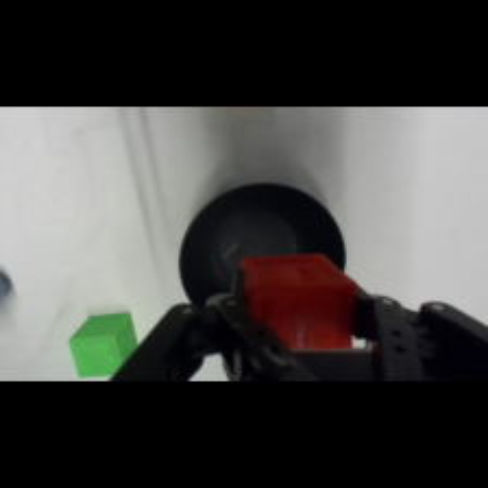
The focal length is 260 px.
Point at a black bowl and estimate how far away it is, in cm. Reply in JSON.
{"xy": [262, 234], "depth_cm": 32.1}
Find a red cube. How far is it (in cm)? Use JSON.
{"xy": [297, 299], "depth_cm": 12.4}
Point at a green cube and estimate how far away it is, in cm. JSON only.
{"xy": [103, 343], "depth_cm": 31.4}
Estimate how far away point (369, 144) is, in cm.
30.5
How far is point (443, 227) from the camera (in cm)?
33.6
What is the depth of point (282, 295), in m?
0.12
